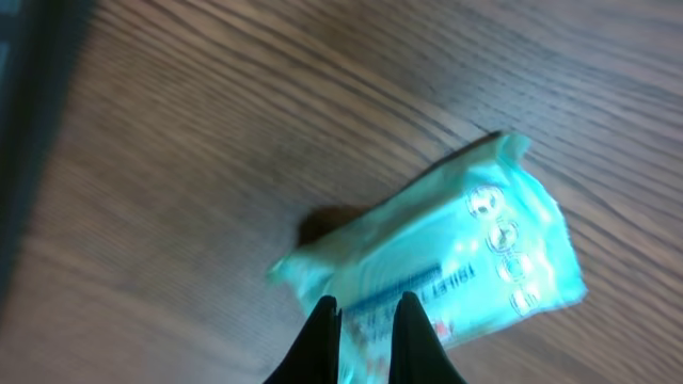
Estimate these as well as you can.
1. Q: distance between the surface at column 269, row 290 and the surface at column 274, row 80? Answer in a sentence.
I get 10.6 centimeters.
2. Quick one: depth of the surface at column 98, row 360? Answer in a sentence.
The surface at column 98, row 360 sits about 20.9 centimeters away.
3. What's the camera depth reading for the surface at column 274, row 80? Answer in a sentence.
The camera is 15.9 centimeters from the surface at column 274, row 80.
4. Depth ordering question: the surface at column 448, row 172 in front of the surface at column 70, row 322 relative to the camera? True or false?
True.
5. distance from camera to the surface at column 542, row 20? Answer in a sentence.
The camera is 13.9 centimeters from the surface at column 542, row 20.
6. how far away is the surface at column 83, row 125 from the camera in this shot
Tell me briefly.
17.7 centimeters from the camera.
7. Can you tell how far the surface at column 269, row 290 is from the camera? Tell me briefly.
18.2 centimeters or so.
8. Estimate the true distance between the surface at column 542, row 20 and the surface at column 83, row 125. Tell me briefly.
Somewhere around 22.0 centimeters.
